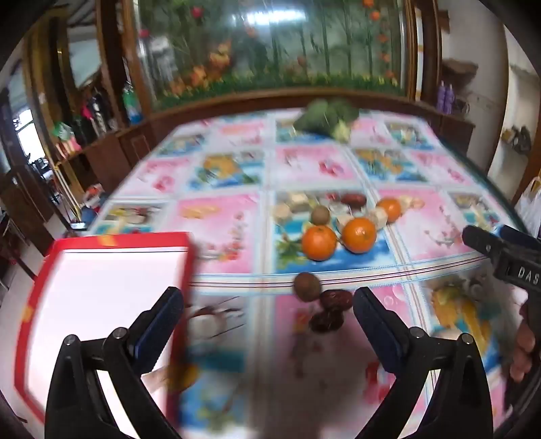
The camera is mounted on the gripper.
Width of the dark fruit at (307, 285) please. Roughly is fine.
24 millimetres.

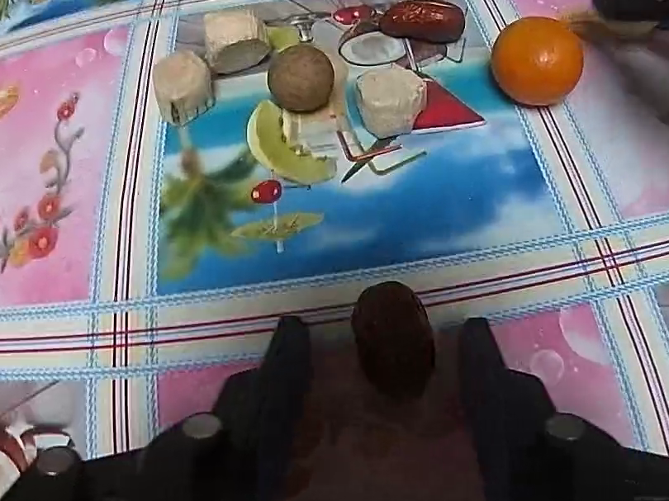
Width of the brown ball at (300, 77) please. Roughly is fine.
22 millimetres.

